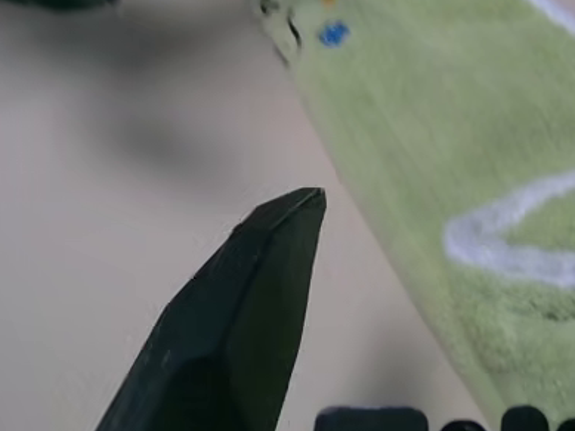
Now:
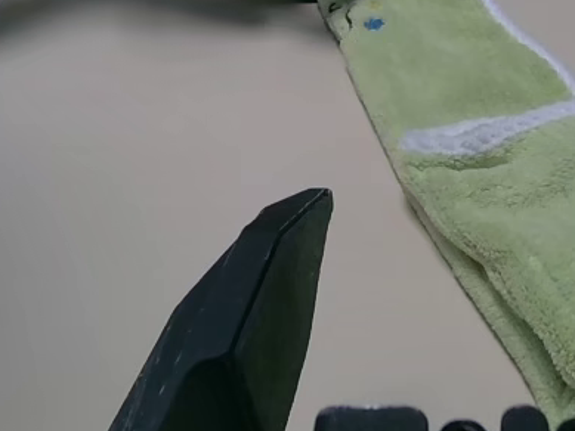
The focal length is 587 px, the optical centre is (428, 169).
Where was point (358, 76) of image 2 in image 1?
[327, 139]
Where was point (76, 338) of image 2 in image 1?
out of view
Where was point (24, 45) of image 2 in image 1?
out of view
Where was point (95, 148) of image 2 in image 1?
out of view
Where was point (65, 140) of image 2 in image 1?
out of view
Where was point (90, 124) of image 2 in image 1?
out of view
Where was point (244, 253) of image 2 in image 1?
on the gripper
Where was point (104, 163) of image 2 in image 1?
out of view
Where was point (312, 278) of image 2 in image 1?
on the gripper
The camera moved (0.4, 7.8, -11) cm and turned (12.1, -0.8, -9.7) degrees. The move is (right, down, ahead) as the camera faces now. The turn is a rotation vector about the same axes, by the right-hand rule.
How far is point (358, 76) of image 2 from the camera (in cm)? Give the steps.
Match in image 1: (327, 139)
Lens distortion: small
Without the rotation = (327, 139) rotated by (-12.1, 0.8, 9.7) degrees = (331, 247)
Shift in y = 247 - 76 = 171 px
Pixels from centre = 247 - 169 = 78 px
Depth = (focal length * move down - pixels from centre * move ahead) / shift = (587 * 7.8 - 78 * (-11)) / 171 = (4578.6 - (-858)) / 171 = 5436.6 / 171 = 31.8 cm
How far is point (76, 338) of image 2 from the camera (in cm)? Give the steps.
Match in image 1: out of view, so can't triangulate
Estimated depth: about 17.9 cm
